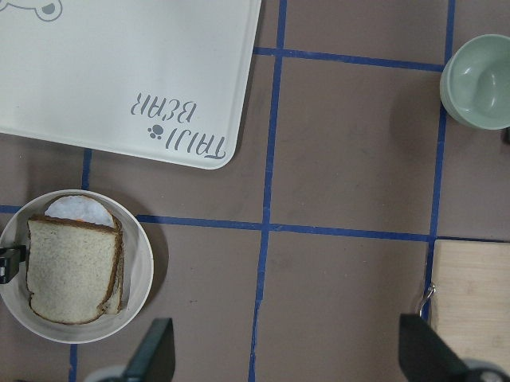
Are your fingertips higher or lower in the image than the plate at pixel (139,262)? Lower
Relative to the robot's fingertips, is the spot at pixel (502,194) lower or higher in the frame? Higher
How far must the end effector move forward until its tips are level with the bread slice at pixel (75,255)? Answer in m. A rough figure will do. 0.29 m
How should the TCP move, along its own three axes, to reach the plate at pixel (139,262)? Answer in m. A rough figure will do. 0.17 m left; 0.08 m down; 0.33 m forward
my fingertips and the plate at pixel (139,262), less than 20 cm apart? No
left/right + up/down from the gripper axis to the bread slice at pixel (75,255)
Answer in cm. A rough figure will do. 24 cm left; 5 cm down
